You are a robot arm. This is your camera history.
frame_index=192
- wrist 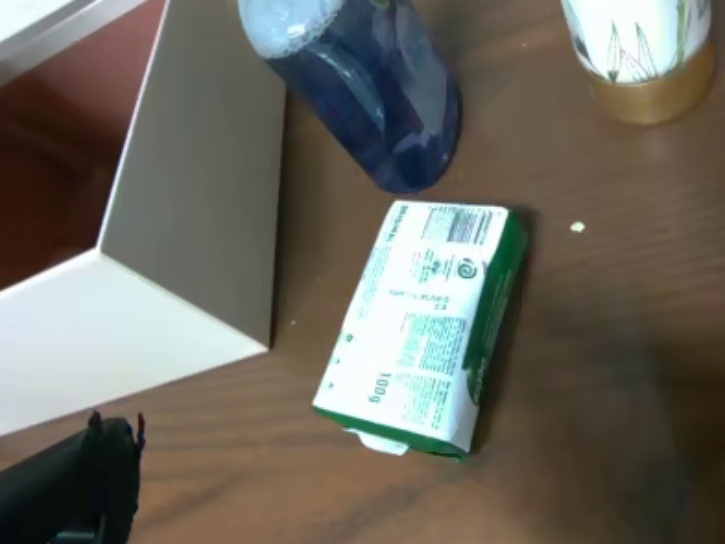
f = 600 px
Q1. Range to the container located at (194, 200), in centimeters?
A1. 26.1

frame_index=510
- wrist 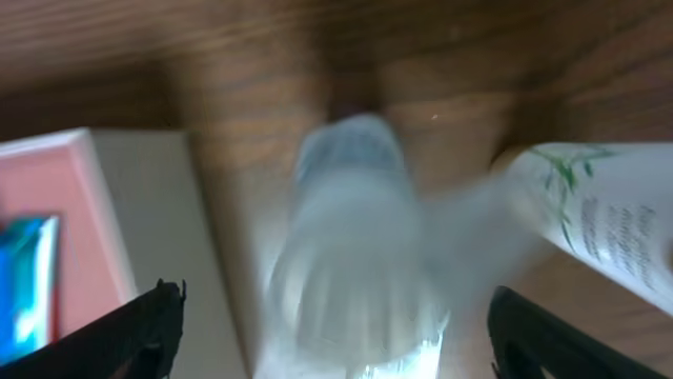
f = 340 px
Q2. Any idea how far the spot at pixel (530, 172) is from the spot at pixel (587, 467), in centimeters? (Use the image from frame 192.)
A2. 12.2

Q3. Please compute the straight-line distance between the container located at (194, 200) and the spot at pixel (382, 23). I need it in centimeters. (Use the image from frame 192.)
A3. 10.7

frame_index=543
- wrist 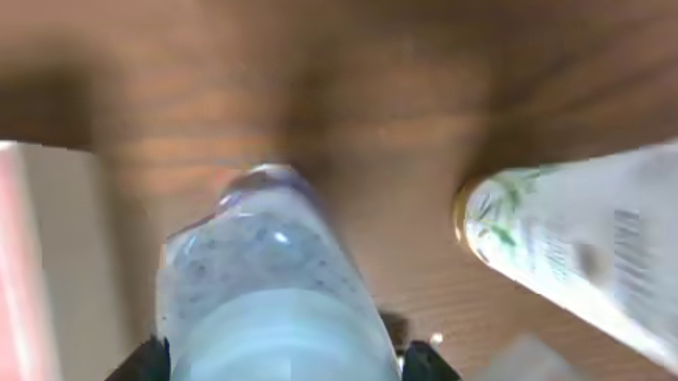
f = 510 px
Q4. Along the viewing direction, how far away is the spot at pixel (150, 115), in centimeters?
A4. 28.4

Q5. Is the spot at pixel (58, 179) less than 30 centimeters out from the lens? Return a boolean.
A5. True

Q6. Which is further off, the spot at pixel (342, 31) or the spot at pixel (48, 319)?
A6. spot at pixel (342, 31)

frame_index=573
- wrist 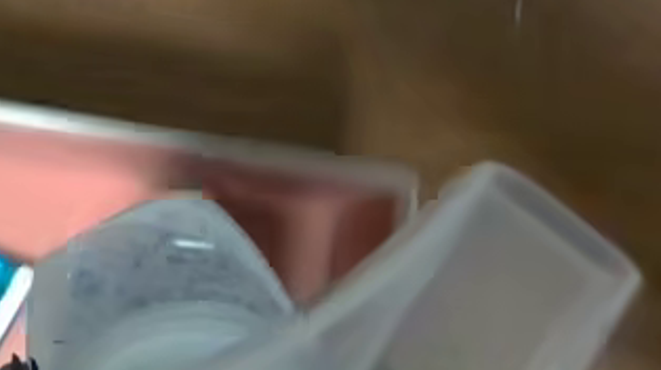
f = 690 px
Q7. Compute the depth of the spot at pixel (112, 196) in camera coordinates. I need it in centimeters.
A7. 23.7

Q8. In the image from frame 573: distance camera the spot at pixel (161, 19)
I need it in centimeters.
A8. 25.7

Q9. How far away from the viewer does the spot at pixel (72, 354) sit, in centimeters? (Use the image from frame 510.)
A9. 6.1

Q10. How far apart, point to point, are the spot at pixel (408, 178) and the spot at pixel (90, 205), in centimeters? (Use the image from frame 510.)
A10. 21.7

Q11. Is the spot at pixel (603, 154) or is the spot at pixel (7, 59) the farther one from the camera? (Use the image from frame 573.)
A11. spot at pixel (603, 154)

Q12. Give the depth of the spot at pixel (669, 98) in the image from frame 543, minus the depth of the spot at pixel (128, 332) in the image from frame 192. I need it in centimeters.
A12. 4.4

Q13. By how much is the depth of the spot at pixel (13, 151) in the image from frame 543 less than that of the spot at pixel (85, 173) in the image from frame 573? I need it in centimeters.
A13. 4.7

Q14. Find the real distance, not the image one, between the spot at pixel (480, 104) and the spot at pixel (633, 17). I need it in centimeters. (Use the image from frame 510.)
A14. 10.2

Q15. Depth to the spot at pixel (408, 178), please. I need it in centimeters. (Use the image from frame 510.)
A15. 22.6

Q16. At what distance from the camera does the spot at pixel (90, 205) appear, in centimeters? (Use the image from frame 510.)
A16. 23.2

